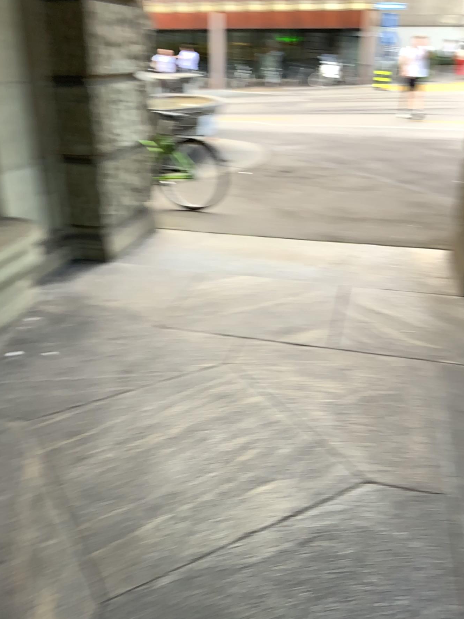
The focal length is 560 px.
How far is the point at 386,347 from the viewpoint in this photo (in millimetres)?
2984

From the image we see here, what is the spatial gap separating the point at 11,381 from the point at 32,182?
157 centimetres

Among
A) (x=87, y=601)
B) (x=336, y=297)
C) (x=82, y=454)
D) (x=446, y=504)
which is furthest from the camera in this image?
(x=336, y=297)

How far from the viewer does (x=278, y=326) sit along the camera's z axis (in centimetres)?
321

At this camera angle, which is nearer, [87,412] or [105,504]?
[105,504]

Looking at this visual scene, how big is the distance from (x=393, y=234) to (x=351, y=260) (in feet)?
2.51

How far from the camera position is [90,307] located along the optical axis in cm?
340

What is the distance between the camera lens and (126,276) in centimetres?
391

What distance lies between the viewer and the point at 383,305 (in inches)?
137

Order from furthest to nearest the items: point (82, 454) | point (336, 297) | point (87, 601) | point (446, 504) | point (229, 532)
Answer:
point (336, 297)
point (82, 454)
point (446, 504)
point (229, 532)
point (87, 601)

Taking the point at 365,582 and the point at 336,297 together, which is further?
the point at 336,297

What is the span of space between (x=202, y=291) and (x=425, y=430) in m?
1.78

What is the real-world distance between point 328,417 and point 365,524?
0.60 metres

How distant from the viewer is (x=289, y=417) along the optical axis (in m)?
2.41

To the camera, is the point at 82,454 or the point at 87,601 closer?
the point at 87,601

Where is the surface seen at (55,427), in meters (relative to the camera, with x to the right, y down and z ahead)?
(-0.73, 0.49, 2.32)

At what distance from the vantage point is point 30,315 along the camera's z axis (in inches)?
129

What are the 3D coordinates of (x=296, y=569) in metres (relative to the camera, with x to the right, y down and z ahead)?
(0.20, 0.79, 1.71)

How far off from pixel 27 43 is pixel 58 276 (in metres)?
1.47

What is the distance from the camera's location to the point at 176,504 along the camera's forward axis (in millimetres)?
1941

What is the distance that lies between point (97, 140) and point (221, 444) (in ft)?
8.46

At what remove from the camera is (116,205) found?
417cm

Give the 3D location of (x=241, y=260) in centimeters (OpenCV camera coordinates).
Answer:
(8, -37, 425)
